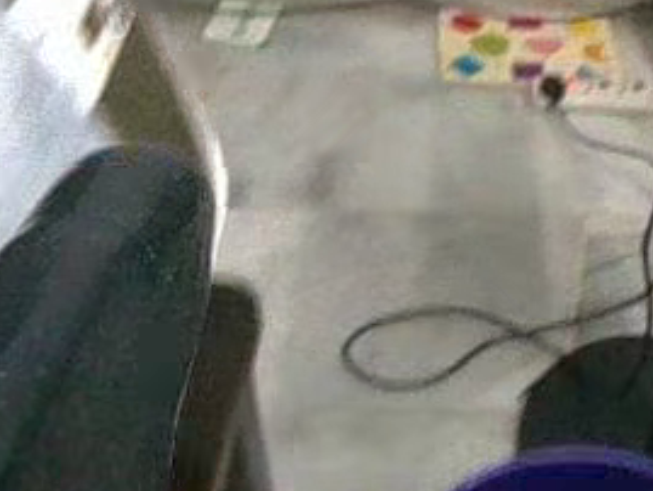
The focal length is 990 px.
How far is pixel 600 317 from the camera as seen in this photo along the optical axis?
1.12 m

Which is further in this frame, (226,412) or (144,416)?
(226,412)

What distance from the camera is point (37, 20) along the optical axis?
349 millimetres

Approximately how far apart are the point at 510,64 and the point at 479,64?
0.05 metres

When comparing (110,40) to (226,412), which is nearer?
(110,40)

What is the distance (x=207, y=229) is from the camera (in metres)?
0.11

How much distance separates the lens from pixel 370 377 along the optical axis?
107.2 cm

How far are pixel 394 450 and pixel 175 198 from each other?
0.94m

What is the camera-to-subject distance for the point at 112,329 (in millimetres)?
77

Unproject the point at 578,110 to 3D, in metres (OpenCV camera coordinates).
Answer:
(0.361, -0.191, 1.375)

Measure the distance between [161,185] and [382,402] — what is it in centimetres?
97.5

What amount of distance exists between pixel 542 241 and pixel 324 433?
1.224 ft

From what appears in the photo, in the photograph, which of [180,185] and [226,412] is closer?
[180,185]

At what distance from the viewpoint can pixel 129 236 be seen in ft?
0.27

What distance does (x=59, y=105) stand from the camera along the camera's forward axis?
306 mm

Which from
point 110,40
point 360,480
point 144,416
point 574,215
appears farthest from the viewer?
point 574,215

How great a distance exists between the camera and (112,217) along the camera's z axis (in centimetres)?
8.6

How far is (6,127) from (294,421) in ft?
2.67

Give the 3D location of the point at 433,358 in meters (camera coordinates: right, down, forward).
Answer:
(0.118, 0.122, 1.087)

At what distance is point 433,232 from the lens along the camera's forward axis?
3.991ft

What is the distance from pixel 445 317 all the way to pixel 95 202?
1.05 metres

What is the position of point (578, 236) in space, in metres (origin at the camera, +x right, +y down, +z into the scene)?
(0.315, -0.009, 1.211)

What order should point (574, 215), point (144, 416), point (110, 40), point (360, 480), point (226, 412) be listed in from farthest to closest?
point (574, 215) > point (360, 480) > point (226, 412) > point (110, 40) > point (144, 416)
